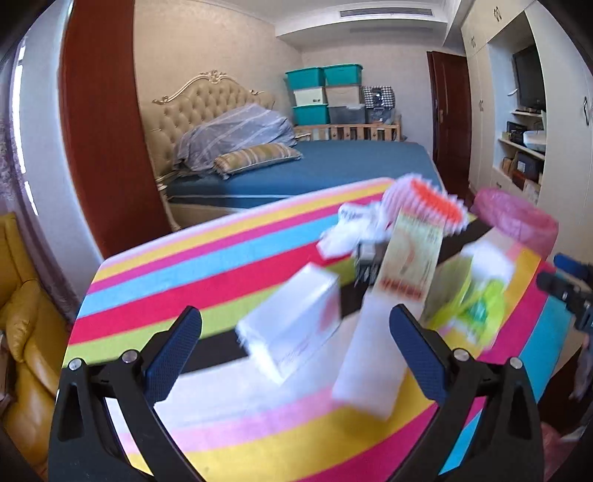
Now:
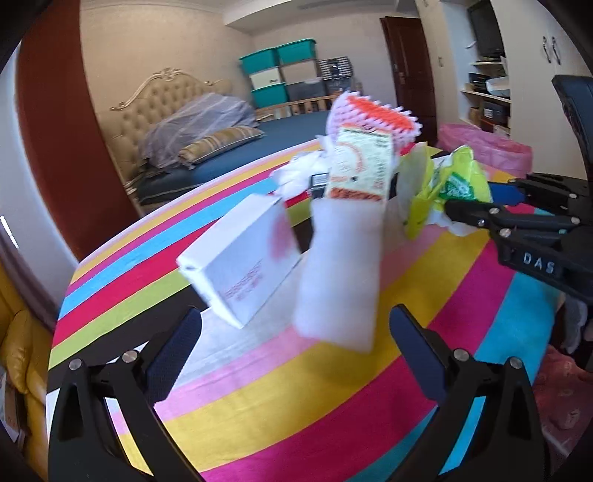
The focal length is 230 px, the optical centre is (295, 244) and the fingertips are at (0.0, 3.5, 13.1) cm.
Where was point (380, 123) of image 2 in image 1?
[435, 214]
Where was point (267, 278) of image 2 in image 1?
[310, 345]
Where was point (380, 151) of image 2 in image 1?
[430, 244]
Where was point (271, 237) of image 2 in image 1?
[322, 315]
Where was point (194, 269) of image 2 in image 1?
[257, 339]
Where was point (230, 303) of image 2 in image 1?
[279, 366]
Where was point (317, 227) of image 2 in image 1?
[366, 312]
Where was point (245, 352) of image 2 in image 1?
[283, 404]
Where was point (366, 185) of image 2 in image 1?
[412, 277]
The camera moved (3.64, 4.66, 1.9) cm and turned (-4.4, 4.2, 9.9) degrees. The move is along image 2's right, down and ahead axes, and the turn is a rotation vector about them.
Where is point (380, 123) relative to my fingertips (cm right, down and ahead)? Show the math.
Same point in image 1: (435, 214)
Lens distortion: too large to triangulate
Depth ≈ 18.6 cm
Right of the camera ≈ 8.1 cm
Down from the camera ≈ -11.6 cm
Offset = (right, down, depth) − fingertips = (8.1, -11.6, 18.6) − (0.0, 3.5, 13.1) = (8.1, -15.1, 5.5) cm
If I closed now, would that point be between the fingertips? no
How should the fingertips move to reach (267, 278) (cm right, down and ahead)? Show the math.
Same point in image 1: (310, 345)
Lens distortion: too large to triangulate
Depth ≈ 18.1 cm
Right of the camera = (x − centre x) × depth / focal length = (267 − 295) × 18.1 / 230 = -2.2 cm
Down from the camera = (y − centre y) × depth / focal length = (278 − 244) × 18.1 / 230 = 2.7 cm
Offset = (right, down, depth) − fingertips = (-2.2, 2.7, 18.1) − (0.0, 3.5, 13.1) = (-2.2, -0.8, 5.0) cm
If I closed now, would that point be between the fingertips? no
